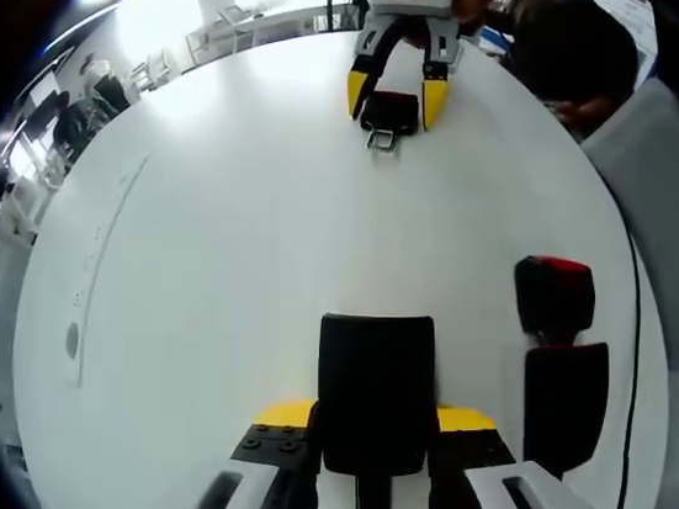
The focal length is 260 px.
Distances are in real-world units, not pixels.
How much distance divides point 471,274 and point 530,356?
0.208 ft

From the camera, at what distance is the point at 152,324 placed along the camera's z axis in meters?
0.16

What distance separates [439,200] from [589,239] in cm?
14.5

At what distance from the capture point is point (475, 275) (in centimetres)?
14.6

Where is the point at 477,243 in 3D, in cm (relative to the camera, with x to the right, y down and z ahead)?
(9.1, -0.9, 15.6)

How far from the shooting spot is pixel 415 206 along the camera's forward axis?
17.5 cm

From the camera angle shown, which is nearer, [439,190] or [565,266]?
[565,266]

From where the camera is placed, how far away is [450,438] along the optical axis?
2.53 inches

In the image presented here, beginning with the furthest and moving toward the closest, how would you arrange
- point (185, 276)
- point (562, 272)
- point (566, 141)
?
point (566, 141)
point (185, 276)
point (562, 272)

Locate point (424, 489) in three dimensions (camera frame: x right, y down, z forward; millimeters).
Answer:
(41, 125, 91)

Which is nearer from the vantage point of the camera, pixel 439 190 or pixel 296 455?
pixel 296 455

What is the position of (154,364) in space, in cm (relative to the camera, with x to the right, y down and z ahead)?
(-13.8, 7.3, 14.2)

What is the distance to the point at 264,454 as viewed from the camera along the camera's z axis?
0.195 feet

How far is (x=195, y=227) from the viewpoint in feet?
0.63

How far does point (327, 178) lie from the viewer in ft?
0.65

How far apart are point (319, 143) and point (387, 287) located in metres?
0.15

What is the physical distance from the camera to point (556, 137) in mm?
214

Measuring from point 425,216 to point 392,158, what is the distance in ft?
0.21

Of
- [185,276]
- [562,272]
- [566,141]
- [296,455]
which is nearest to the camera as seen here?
[296,455]

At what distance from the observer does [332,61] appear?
13.29 inches

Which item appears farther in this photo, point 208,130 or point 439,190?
point 208,130

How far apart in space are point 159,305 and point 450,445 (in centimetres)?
20.3

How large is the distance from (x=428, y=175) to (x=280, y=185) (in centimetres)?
11.6
